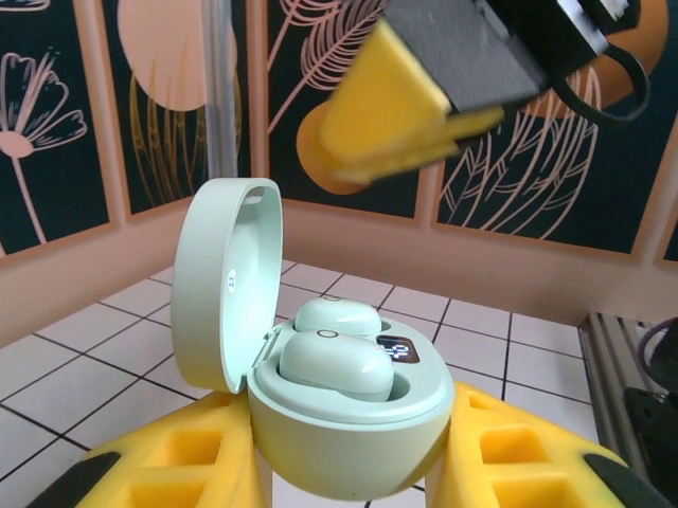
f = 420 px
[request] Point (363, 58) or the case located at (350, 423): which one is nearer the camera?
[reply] The case located at (350, 423).
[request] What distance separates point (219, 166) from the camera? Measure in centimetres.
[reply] About 87.2 cm.
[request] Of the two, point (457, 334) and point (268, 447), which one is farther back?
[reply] Point (457, 334).
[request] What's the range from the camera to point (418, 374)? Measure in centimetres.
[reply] About 7.8 cm.
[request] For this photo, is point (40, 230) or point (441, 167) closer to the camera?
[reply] Point (40, 230).
